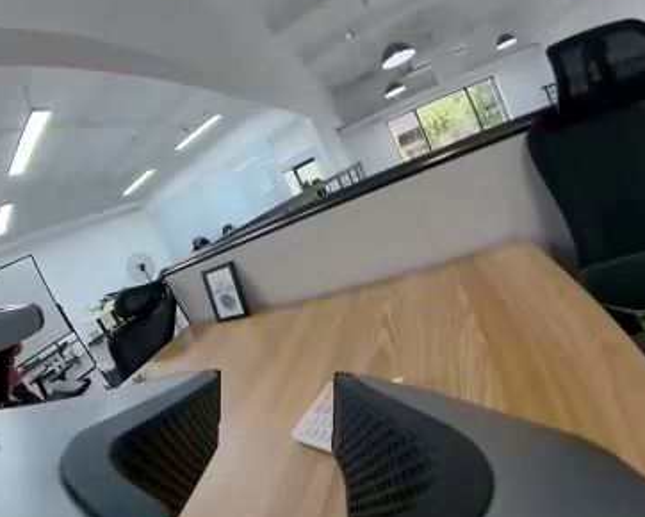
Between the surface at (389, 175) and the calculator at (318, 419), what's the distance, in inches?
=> I'd say 23.1 inches.
